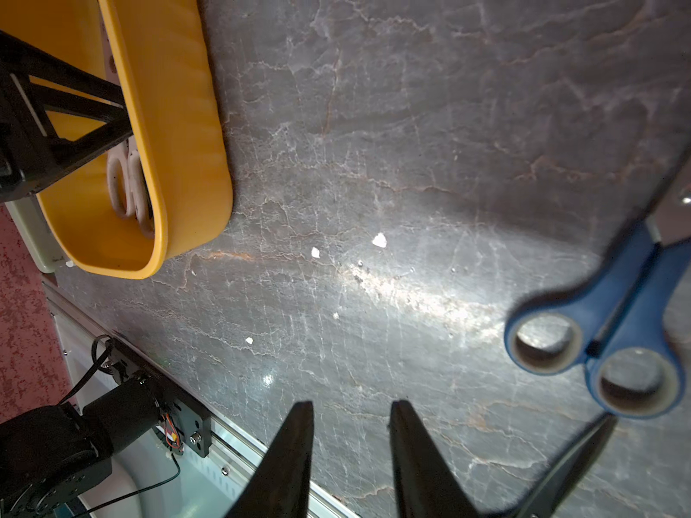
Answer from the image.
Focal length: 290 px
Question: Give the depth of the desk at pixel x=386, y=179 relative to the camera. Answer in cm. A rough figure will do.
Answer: 16 cm

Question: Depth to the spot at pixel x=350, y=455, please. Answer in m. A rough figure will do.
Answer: 0.24 m

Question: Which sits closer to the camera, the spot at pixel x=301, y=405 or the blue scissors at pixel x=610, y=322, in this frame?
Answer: the spot at pixel x=301, y=405

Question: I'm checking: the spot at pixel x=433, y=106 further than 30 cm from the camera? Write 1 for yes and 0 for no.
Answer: 0

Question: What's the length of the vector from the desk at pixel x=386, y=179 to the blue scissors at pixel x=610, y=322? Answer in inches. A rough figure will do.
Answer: 5 in

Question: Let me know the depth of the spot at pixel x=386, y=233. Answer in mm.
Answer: 167 mm

